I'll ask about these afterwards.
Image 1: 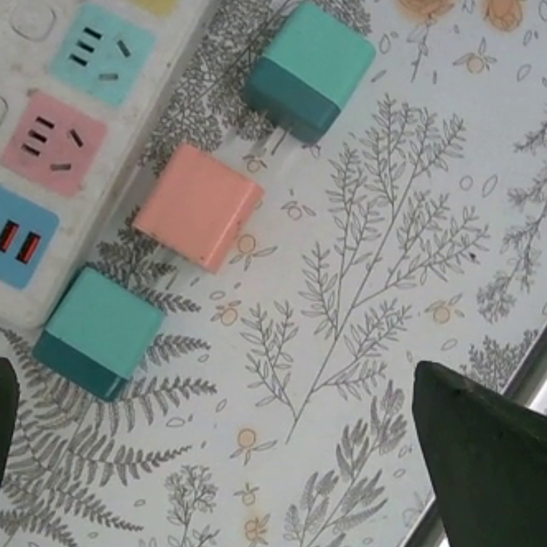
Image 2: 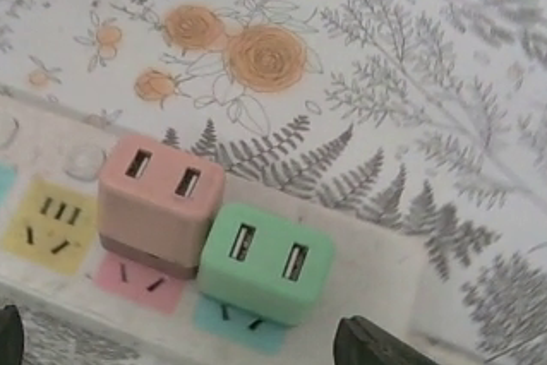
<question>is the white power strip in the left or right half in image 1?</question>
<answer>Left</answer>
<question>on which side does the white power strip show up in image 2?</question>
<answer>Right</answer>
